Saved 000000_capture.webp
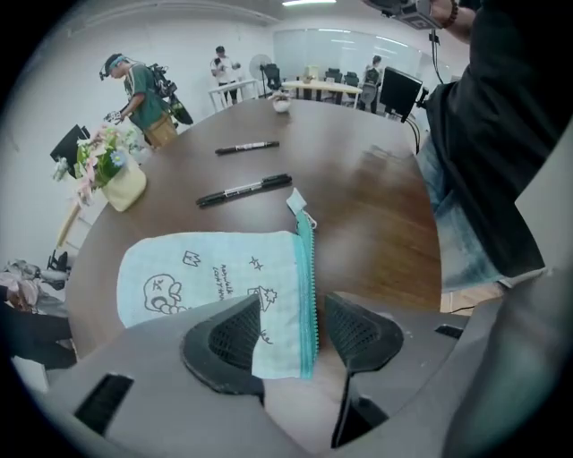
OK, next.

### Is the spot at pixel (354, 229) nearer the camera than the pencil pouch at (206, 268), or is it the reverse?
That would be the pencil pouch at (206, 268).

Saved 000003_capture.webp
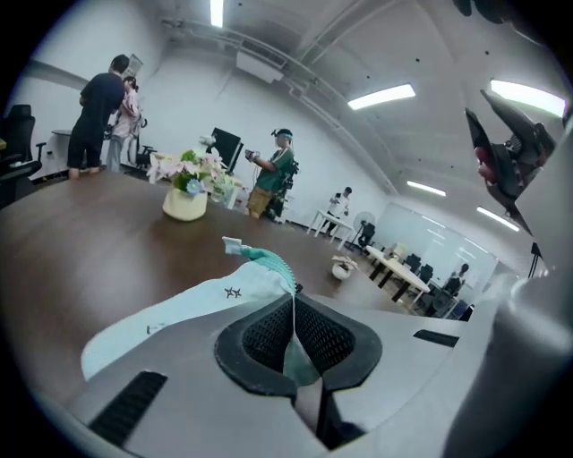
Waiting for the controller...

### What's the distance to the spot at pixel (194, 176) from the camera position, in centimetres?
Roughly 26.7 centimeters.

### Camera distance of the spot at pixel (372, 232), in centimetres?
Maybe 422.2 centimeters.

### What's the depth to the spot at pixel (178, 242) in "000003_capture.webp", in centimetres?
About 23.4 centimeters from the camera.

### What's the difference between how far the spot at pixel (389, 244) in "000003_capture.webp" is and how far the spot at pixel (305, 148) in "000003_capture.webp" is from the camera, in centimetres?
by 129.4 centimeters

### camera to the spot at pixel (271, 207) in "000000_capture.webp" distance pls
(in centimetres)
Its depth is about 18.4 centimeters.

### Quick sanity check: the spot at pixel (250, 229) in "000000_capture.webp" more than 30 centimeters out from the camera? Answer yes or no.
No.

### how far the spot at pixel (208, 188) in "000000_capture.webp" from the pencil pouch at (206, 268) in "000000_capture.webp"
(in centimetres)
Estimated: 14.0 centimeters.

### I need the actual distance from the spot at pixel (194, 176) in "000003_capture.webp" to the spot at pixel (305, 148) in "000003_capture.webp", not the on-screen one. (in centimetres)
It's about 344.5 centimeters.

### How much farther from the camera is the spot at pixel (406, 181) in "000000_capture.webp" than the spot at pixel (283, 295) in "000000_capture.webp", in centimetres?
The spot at pixel (406, 181) in "000000_capture.webp" sits 9.0 centimeters further back.

